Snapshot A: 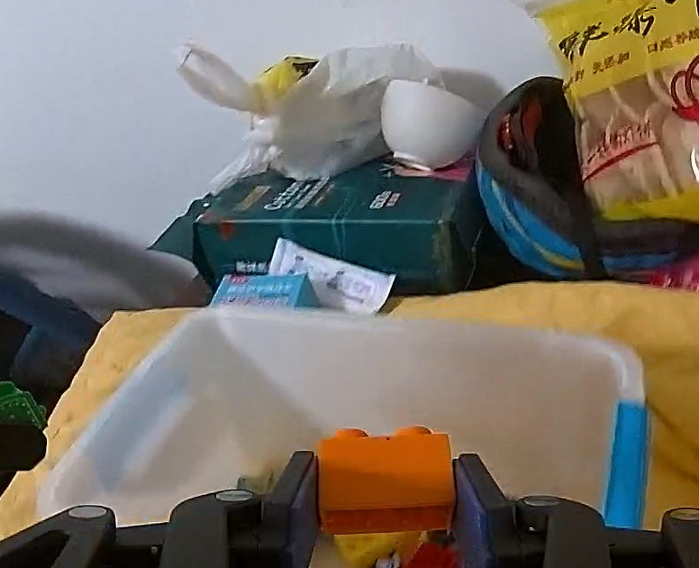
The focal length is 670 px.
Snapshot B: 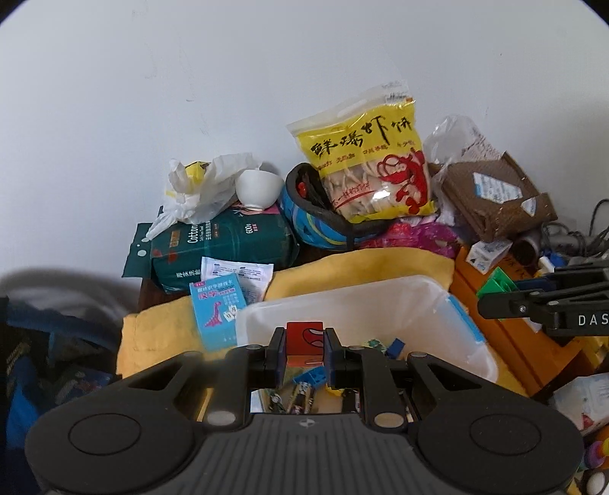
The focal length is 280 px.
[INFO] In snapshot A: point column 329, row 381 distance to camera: 41.3 centimeters.
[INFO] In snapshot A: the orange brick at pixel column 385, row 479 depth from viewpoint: 12.9 centimeters.
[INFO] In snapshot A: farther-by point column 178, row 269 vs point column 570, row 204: 49.6 centimeters.
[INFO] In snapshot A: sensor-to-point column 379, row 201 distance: 60.9 centimeters.
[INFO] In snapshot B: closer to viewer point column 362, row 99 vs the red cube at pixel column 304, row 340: The red cube at pixel column 304, row 340.
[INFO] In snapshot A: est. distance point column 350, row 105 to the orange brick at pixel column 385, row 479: 54.1 centimeters.
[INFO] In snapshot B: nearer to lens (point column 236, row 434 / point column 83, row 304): Point column 236, row 434.
